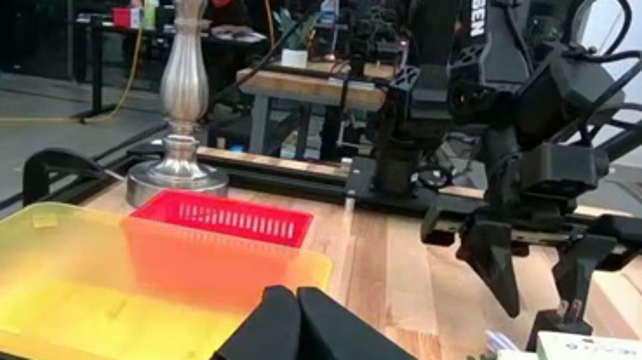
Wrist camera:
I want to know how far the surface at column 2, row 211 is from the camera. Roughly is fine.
2.6 m.

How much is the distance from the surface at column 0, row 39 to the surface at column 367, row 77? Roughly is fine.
3.9 m.

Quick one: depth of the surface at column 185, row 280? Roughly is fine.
0.5 m.

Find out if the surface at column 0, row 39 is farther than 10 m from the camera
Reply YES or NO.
NO.

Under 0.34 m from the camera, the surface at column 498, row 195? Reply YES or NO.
NO.

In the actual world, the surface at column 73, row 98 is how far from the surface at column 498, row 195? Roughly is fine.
4.9 m.

